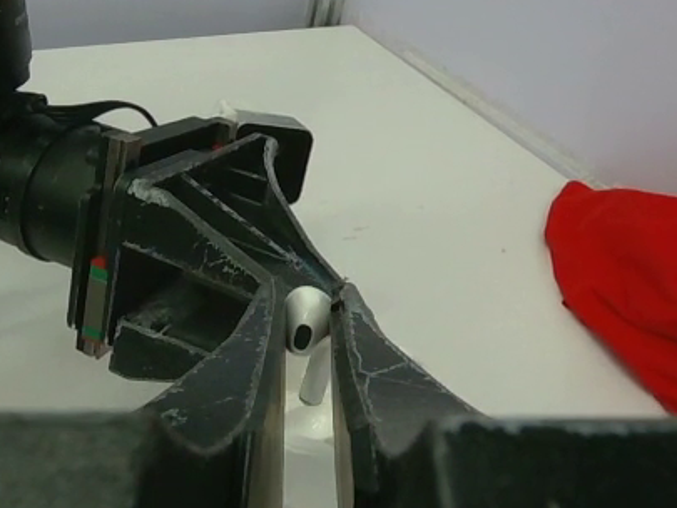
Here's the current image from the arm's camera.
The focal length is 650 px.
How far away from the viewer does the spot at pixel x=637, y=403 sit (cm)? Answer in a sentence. Seen from the camera, the spot at pixel x=637, y=403 lies at a depth of 41.3 centimeters.
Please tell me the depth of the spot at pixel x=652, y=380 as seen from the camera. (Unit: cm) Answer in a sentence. In this image, the depth of the spot at pixel x=652, y=380 is roughly 41.1 centimeters.
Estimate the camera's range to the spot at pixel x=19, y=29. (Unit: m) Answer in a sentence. The estimated depth of the spot at pixel x=19, y=29 from the camera is 0.225 meters.
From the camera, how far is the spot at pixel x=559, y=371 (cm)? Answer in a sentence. Seen from the camera, the spot at pixel x=559, y=371 lies at a depth of 41.6 centimeters.
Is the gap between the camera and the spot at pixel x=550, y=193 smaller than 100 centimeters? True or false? true
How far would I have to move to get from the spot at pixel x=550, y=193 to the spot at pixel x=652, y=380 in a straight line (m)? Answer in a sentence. The distance separating the spot at pixel x=550, y=193 and the spot at pixel x=652, y=380 is roughly 0.212 meters.
